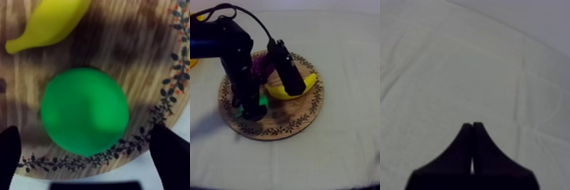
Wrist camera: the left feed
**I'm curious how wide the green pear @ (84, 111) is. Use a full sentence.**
Measured across, the green pear @ (84, 111) comes to 0.065 m.

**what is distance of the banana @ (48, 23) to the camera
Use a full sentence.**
The distance between the camera and the banana @ (48, 23) comes out to 0.142 m.

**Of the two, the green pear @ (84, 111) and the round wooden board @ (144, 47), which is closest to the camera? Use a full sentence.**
Checking the green pear @ (84, 111) against the round wooden board @ (144, 47), the one with less depth is the green pear.

